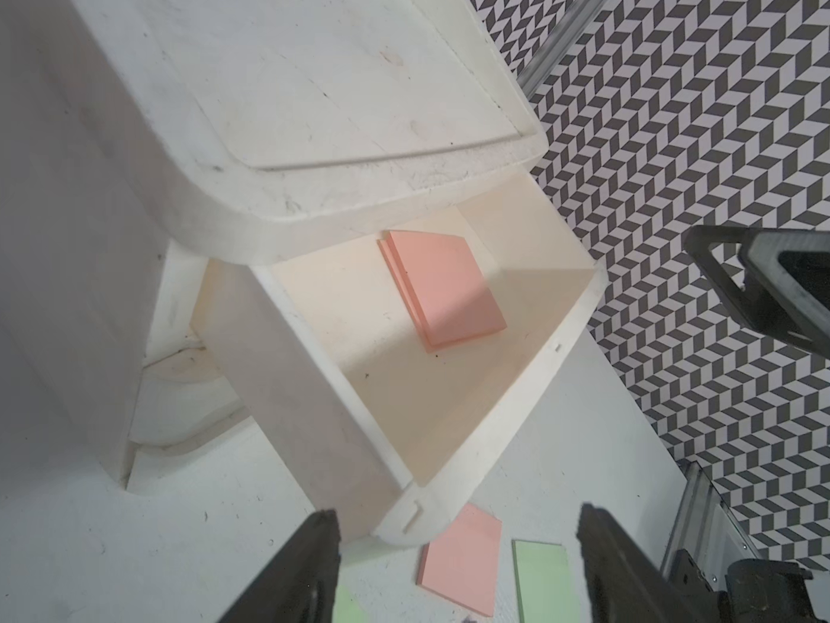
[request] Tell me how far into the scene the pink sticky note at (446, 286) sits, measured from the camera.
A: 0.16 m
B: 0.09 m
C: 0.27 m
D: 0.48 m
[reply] C
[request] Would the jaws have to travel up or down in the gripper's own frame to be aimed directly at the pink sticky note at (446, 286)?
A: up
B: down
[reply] B
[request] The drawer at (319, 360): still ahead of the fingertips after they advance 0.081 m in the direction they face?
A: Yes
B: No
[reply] B
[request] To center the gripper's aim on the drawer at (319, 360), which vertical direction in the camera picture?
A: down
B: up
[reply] B
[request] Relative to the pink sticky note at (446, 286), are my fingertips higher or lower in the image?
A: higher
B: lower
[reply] B
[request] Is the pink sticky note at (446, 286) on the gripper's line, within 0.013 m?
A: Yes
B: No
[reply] B
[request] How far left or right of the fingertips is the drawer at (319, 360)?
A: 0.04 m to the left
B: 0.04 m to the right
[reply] A
